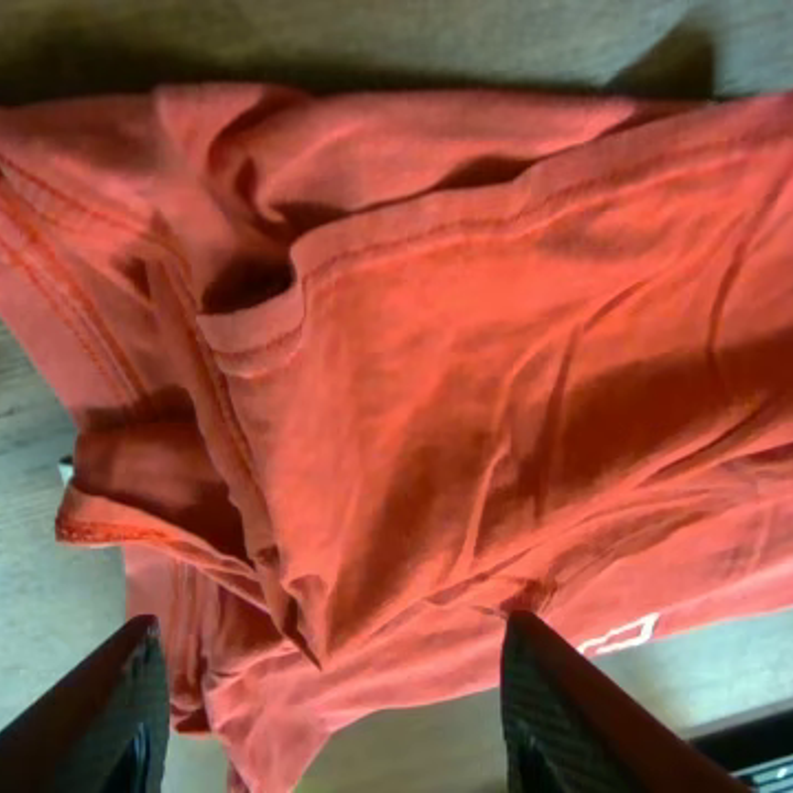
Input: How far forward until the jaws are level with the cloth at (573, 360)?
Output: Counting only the direction the gripper points, the cloth at (573, 360) is ahead of the jaw tips by 12.3 cm.
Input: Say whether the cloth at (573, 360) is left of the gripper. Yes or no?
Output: no
